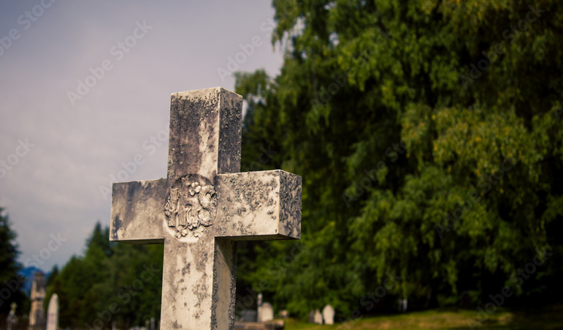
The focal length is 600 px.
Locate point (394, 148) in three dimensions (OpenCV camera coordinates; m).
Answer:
(3.20, -0.45, 17.01)

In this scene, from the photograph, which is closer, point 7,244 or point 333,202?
point 333,202

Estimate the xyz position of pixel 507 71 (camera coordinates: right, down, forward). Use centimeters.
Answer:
(496, -205, 1306)

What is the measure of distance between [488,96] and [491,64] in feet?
2.54

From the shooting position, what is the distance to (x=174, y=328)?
4.26 metres

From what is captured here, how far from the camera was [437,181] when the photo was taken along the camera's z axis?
15.0 metres

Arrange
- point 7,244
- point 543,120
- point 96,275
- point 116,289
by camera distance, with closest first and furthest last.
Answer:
point 543,120 < point 7,244 < point 116,289 < point 96,275

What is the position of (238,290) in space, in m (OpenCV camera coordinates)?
(-3.21, 9.38, 45.43)

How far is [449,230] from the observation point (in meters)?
15.5

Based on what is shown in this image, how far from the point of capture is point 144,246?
59.3 metres

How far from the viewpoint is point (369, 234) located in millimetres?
16007

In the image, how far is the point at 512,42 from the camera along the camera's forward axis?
12.9m

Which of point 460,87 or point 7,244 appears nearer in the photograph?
point 460,87

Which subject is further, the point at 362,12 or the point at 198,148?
the point at 362,12

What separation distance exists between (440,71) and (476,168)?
4.34 meters

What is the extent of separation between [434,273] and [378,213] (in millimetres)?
2439

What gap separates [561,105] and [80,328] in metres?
54.1

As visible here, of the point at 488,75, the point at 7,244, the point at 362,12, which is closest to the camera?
the point at 488,75

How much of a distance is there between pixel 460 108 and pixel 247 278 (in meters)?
28.7

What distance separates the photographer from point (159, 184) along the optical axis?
4.54m

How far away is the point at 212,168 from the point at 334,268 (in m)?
16.3

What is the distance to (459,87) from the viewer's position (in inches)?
601

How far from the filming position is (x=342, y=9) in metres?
17.9
